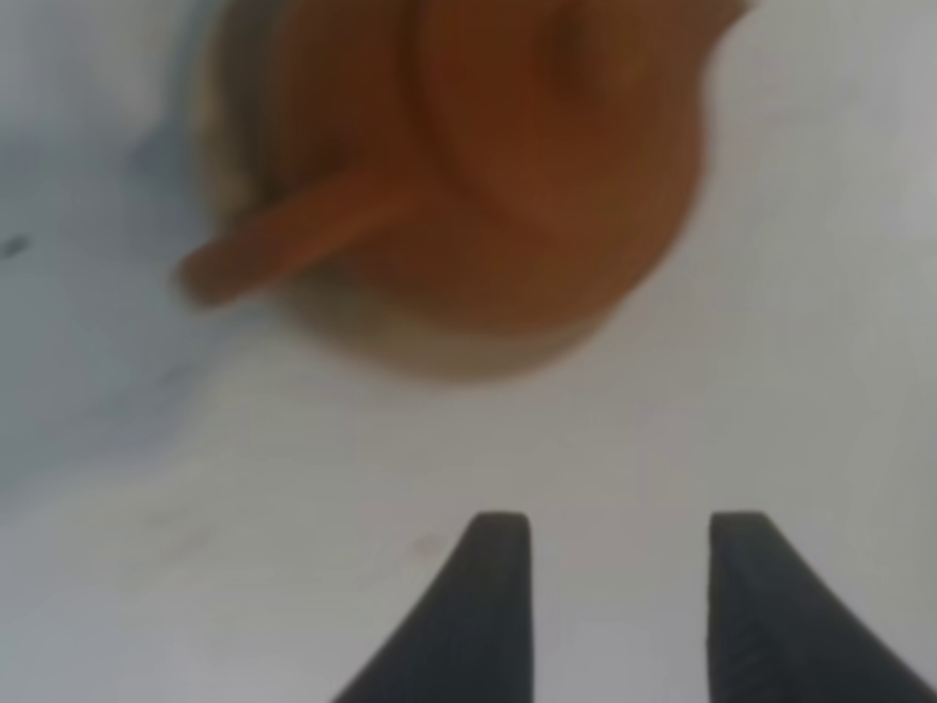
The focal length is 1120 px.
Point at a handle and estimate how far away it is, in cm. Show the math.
Location: (292, 237)
Opposite edges: (191, 292), (391, 183)
Apparent size = sqrt((391 - 191)**2 + (292 - 183)**2) = 228 px
Real size ~ 4.0 cm
Distance = focal length * real size / apparent size = 1120 * 4.0 / 228 = 19.6 cm
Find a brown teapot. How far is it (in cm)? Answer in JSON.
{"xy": [486, 122], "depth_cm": 18.9}
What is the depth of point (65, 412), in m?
0.216
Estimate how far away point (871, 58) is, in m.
0.333
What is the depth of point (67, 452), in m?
0.216
